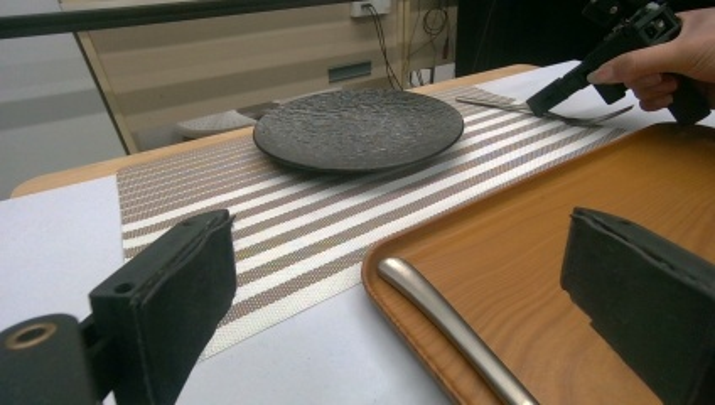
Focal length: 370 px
Of the striped placemat at (295, 210) and the surface at (387, 157), the one nearer the lens is the striped placemat at (295, 210).
Looking through the camera, the wooden tray at (523, 253) is about 22.4 cm away.
The range offset of the dark round plate at (360, 130) beyond the metal knife at (447, 324) is 20.6 cm.
The surface at (474, 186) sits 29.7 cm from the camera.
The surface at (137, 156) appears at a camera distance of 43.1 cm.
Taking depth into account, the metal knife at (447, 324) and the surface at (71, 240) are 26.3 cm apart.
distance from the striped placemat at (295, 210) to the wooden tray at (523, 253) is roughly 16.1 cm
From the camera's viewpoint, the closer of the surface at (530, 221) and the surface at (208, 59) is the surface at (530, 221).
